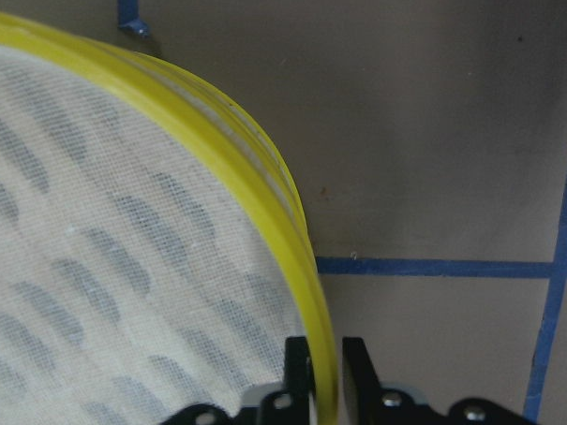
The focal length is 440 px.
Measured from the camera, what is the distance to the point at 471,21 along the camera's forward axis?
0.713 ft

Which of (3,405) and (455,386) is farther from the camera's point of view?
(455,386)

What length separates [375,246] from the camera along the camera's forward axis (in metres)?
0.244

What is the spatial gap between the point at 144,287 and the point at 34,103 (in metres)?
0.069

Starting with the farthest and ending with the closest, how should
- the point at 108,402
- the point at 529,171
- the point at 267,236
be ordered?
the point at 529,171 → the point at 108,402 → the point at 267,236

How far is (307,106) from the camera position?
225 mm

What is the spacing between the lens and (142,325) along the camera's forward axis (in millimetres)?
159

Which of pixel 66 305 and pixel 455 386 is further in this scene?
pixel 455 386

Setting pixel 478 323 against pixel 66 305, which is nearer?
pixel 66 305

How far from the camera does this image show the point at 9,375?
161 mm

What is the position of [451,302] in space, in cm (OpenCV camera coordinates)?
(9.8, 5.3, 25.3)

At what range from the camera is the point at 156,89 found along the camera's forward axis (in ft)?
0.352

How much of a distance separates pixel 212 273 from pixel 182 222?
22 mm

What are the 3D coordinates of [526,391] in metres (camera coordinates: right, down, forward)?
(0.151, 0.112, 0.269)

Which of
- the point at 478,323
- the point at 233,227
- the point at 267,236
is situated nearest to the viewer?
the point at 267,236

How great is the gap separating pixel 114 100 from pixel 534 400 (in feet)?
0.961

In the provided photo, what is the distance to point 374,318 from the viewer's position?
25.4 centimetres

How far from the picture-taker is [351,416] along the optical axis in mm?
125

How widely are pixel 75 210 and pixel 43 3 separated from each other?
127 millimetres

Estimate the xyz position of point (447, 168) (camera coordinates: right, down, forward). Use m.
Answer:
(0.089, -0.024, 0.235)

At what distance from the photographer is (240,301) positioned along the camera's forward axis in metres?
0.155

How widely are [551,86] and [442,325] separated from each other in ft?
0.475

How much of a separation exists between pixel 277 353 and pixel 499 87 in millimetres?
177
